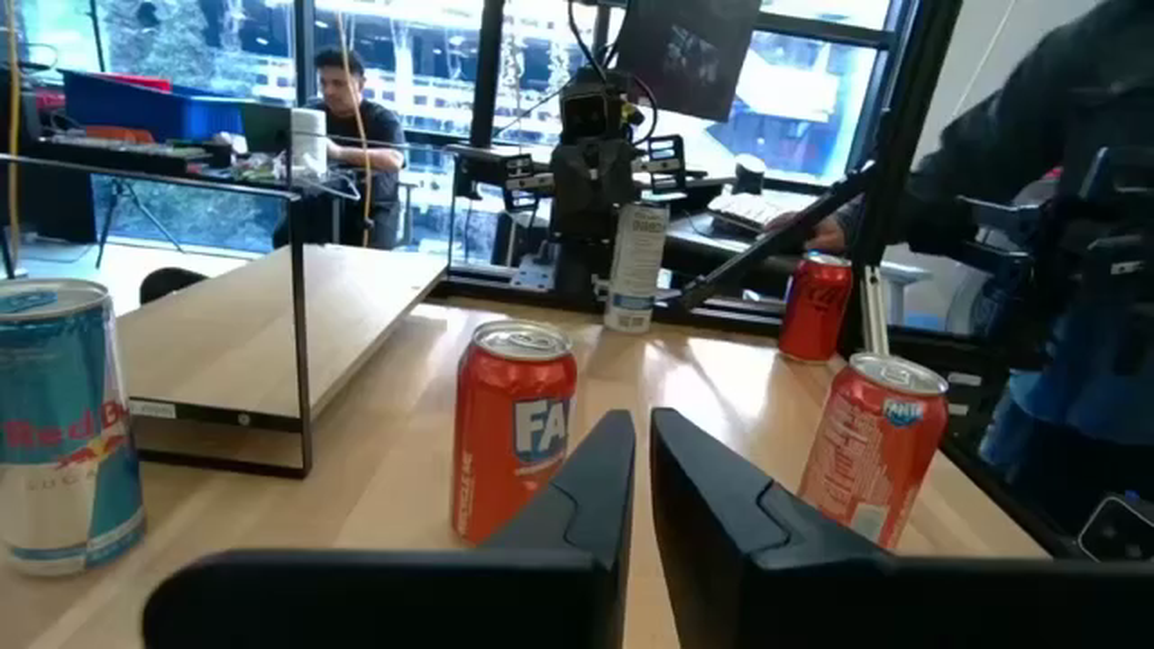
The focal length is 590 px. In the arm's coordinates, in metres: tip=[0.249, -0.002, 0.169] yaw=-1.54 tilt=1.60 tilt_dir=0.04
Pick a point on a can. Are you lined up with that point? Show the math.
Can: at (69, 469)
Going straight down, the gripper lands: below the picture
Error right in the picture ≈ -0.226 m
Error up in the picture ≈ 0.127 m
Picture right, in the arm's axes = (cos(yaw), sin(yaw)) = (cos(-1.54), sin(-1.54)) = (0.031, -1.000)
Picture up, in the arm's axes = (-sin(yaw), cos(yaw)) = (1.000, 0.031)
Move = error right * picture right + error up * picture up = -0.226 * (0.031, -1.000) + 0.127 * (1.000, 0.031) = (0.120, 0.230) m
Goal = tip + move = (0.249, -0.002) + (0.120, 0.230) = (0.369, 0.228) m
Length of the move = sqrt(0.120^2 + 0.230^2) = 0.259 m
Lined up (within 0.02 m)? 0.259 >= 0.02, so no
